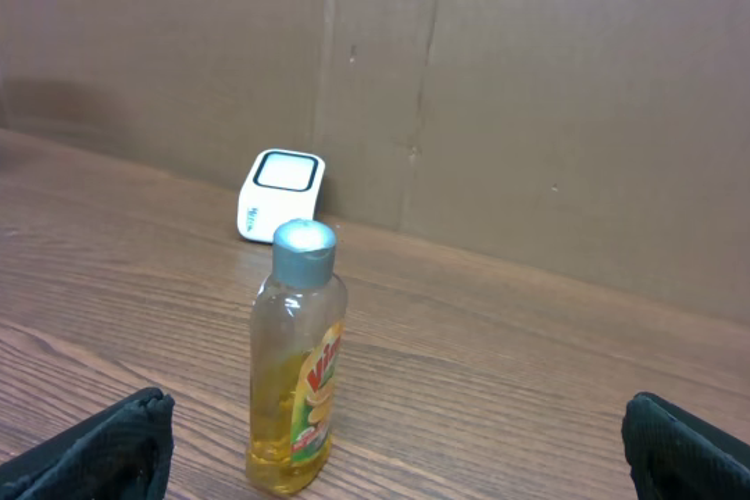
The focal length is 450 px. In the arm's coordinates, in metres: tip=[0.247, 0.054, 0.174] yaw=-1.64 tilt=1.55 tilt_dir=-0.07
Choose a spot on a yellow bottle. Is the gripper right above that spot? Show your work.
Yellow bottle: pixel (299, 307)
Spot straight below the gripper: below the image
Offset right in the image ≈ -0.045 m
Offset up in the image ≈ 0.116 m
Image right, in the arm's axes = (cos(yaw), sin(yaw)) = (cos(-1.64), sin(-1.64)) = (-0.069, -0.998)
Image up, in the arm's axes = (-sin(yaw), cos(yaw)) = (0.998, -0.069)
Move = offset right × image right + offset up × image up = -0.045 × (-0.069, -0.998) + 0.116 × (0.998, -0.069) = (0.119, 0.037) m
Goal = tip + move = (0.247, 0.054) + (0.119, 0.037) = (0.366, 0.091) m
Length of the move = √(0.119² + 0.037²) = 0.125 m
Lined up (within 0.02 m)? 0.125 ≥ 0.02, so no
